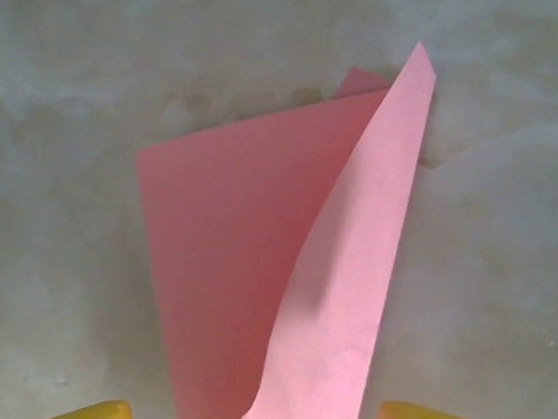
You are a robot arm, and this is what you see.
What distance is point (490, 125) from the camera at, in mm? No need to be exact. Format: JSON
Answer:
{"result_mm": 126}
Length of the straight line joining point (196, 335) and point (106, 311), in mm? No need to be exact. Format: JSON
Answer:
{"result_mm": 35}
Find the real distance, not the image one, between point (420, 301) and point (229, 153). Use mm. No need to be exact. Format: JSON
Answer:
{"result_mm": 69}
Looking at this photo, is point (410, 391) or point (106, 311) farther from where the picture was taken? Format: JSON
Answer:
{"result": "point (106, 311)"}
